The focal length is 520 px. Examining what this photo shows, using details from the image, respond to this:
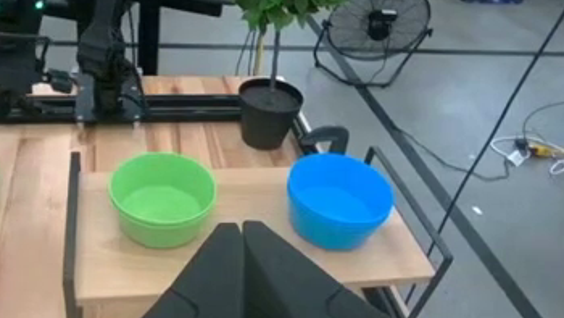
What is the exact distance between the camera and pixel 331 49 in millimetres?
3302

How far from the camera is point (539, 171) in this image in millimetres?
2653

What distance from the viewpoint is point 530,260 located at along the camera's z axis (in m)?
2.149

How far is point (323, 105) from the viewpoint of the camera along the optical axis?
2783 millimetres

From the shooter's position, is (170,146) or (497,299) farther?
(497,299)

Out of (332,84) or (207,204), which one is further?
(332,84)

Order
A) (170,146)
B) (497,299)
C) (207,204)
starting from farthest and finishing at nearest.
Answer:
1. (497,299)
2. (170,146)
3. (207,204)

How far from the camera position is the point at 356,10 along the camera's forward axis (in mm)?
2917

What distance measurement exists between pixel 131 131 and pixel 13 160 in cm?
22.0

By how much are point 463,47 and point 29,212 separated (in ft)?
11.136

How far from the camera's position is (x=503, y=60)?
3584mm

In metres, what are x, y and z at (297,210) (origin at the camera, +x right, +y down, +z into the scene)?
(0.015, 0.058, 0.606)

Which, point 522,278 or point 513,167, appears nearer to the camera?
point 522,278

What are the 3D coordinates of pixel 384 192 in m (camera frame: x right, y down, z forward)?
(0.113, 0.038, 0.624)

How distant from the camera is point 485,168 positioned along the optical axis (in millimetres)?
2599

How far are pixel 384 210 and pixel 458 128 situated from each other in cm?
237.1

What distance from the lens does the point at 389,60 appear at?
332.5 centimetres

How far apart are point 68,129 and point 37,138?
0.194 feet

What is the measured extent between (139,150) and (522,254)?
1.756 metres

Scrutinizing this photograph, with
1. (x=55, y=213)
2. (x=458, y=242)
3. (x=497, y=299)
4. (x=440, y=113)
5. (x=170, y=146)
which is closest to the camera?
(x=55, y=213)

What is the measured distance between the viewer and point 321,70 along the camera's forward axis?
3.083 m

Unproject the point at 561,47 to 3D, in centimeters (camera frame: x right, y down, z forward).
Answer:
(186.7, -75.8, 389.4)

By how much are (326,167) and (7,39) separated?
449mm
